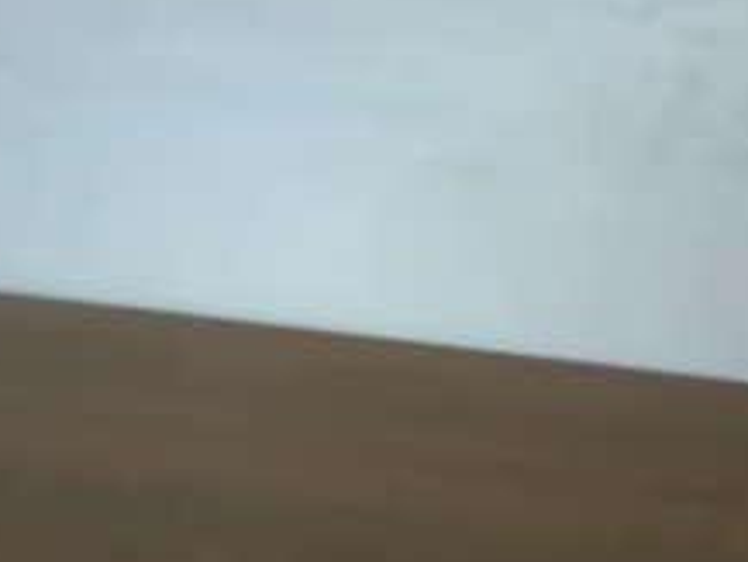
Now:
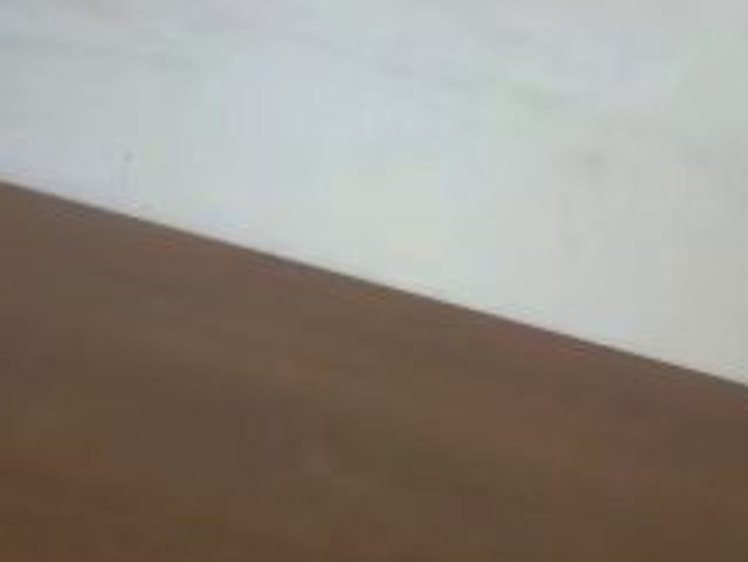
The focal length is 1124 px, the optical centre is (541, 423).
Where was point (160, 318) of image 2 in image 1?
[43, 418]
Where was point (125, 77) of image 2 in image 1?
out of view
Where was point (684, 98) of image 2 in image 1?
[559, 90]
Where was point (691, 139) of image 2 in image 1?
[574, 133]
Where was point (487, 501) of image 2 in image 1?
out of view
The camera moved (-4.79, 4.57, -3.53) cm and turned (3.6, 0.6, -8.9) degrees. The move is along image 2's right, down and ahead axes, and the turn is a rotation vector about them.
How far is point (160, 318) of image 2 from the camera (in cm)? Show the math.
Same point in image 1: (43, 418)
Lens distortion: small
Without the rotation = (43, 418) rotated by (-3.6, -0.6, 8.9) degrees = (30, 410)
Parallax in x = 30 - 160 = -130 px
Pixels from centre = 30 - 541 = -511 px
Depth = (focal length * move right - pixels from centre * move ahead) / parallax = (1124 * (-4.79) - (-511) * (-3.53)) / (-130) = (-5383.96 - 1803.83) / (-130) = -7187.79 / (-130) = 55.3 cm
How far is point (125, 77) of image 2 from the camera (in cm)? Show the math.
Same point in image 1: out of view, so can't triangulate
Depth by eye: about 62.5 cm
